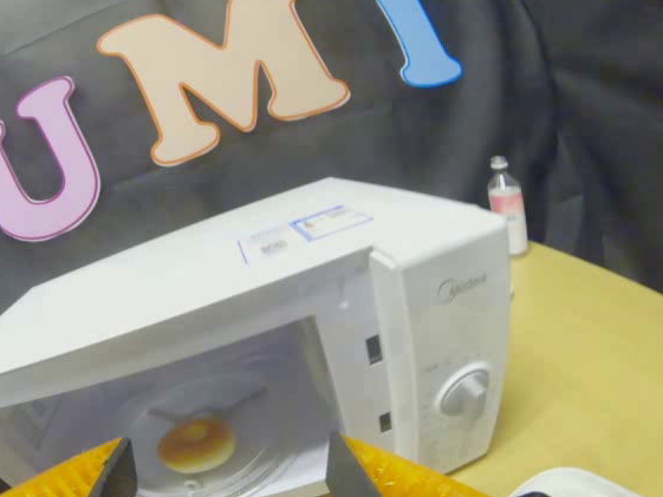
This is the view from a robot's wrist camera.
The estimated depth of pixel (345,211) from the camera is 0.293 metres.
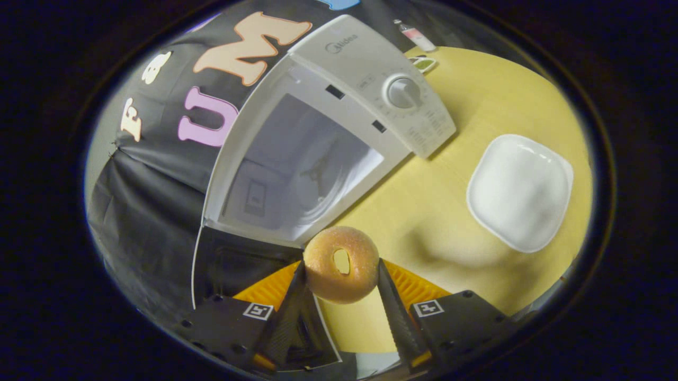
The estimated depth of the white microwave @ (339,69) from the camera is 0.110 metres.
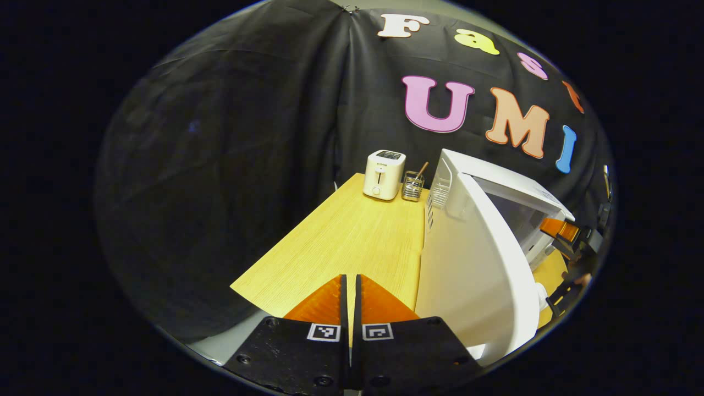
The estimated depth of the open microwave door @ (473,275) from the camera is 0.130 metres.
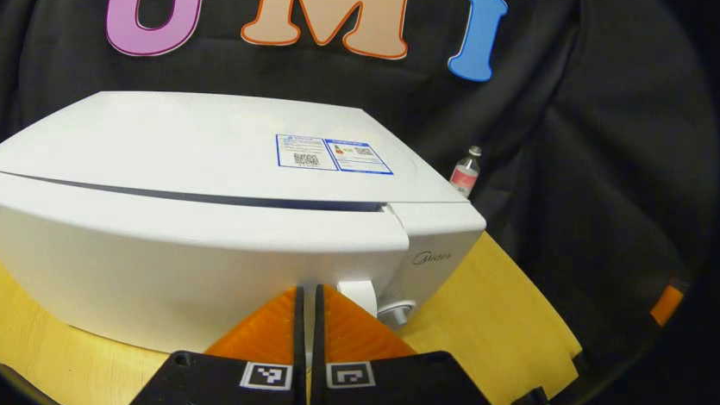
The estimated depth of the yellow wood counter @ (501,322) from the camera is 0.368 metres.
